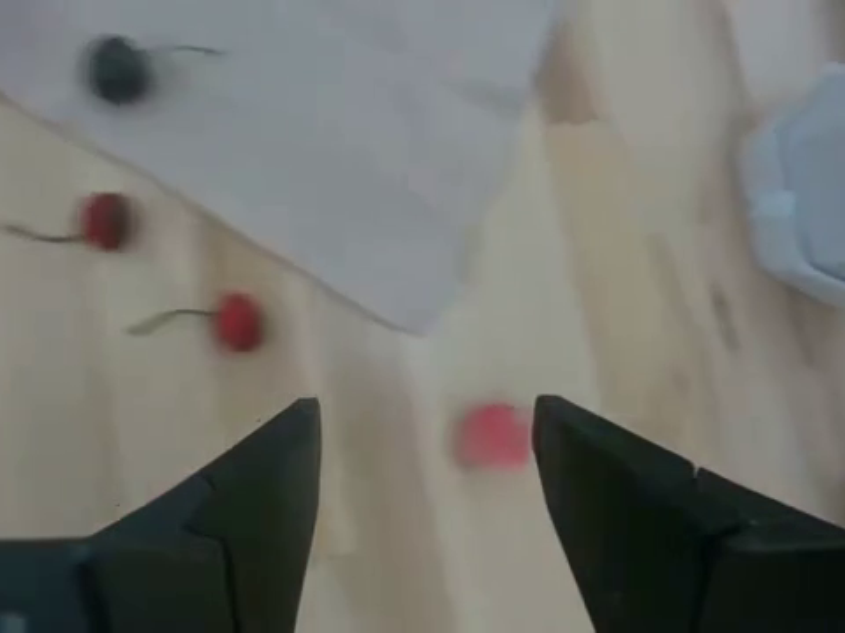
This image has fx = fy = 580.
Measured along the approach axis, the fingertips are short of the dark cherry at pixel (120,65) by 15.3 cm.
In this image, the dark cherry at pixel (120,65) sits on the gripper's left.
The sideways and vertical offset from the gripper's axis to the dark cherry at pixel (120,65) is 11.3 cm left and 7.1 cm up.
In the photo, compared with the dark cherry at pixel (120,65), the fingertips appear lower.
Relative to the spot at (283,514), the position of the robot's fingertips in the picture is higher.
